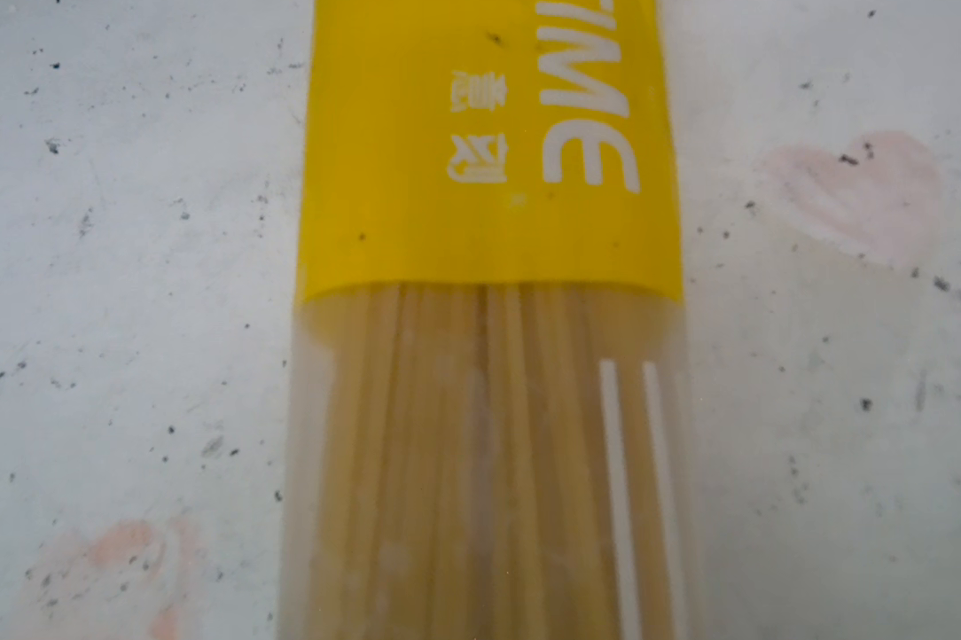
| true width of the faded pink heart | 3.1 cm |
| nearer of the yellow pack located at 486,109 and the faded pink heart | The yellow pack |
